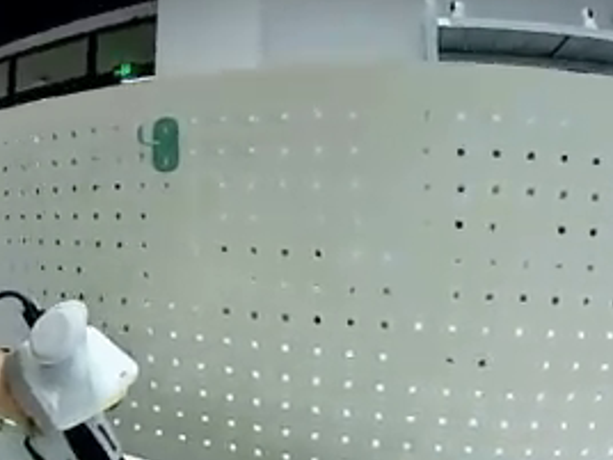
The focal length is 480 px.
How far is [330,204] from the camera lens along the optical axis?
353mm

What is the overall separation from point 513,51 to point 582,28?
0.52 m

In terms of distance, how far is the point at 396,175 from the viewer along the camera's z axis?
0.34 m

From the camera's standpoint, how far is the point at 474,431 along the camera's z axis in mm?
343

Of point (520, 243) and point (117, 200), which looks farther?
point (117, 200)

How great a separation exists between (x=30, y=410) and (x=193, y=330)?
6.31 inches

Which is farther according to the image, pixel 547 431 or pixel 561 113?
pixel 547 431

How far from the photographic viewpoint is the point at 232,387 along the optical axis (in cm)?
39.1

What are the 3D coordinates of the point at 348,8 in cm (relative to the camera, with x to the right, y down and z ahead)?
(27.4, -139.1, 279.7)

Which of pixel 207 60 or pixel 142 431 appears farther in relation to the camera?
pixel 207 60

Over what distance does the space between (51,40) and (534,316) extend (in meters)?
4.71

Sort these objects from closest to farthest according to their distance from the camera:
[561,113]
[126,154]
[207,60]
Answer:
[561,113], [126,154], [207,60]

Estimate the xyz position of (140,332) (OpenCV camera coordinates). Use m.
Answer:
(-0.148, 0.091, 0.408)

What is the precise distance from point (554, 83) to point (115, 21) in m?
4.16

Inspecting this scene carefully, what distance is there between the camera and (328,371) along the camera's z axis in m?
0.37

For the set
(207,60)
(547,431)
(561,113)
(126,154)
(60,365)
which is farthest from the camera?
(207,60)

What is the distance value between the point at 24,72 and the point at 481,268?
493.0 cm

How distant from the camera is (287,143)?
356 mm

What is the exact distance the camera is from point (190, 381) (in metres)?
0.40

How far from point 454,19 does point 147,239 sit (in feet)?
6.98

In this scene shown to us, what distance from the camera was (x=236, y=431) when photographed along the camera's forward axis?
0.40m

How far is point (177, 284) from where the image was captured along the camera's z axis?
0.39 meters

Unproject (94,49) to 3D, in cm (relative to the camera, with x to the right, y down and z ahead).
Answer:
(-184.1, -163.5, 378.2)
